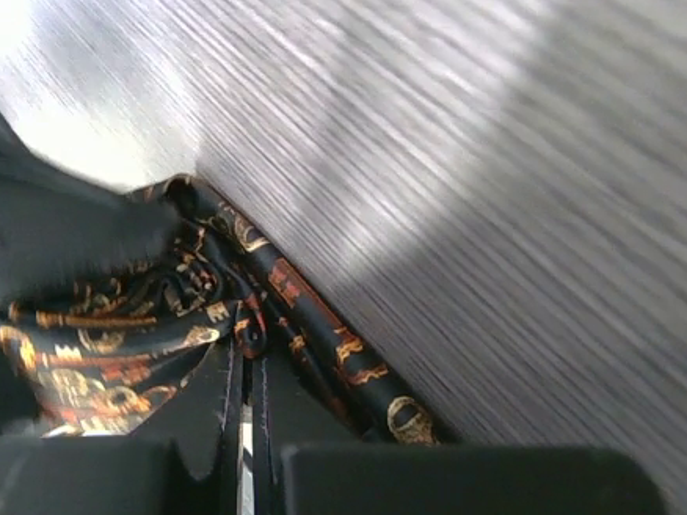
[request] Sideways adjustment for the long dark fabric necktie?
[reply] 3.0 cm left.
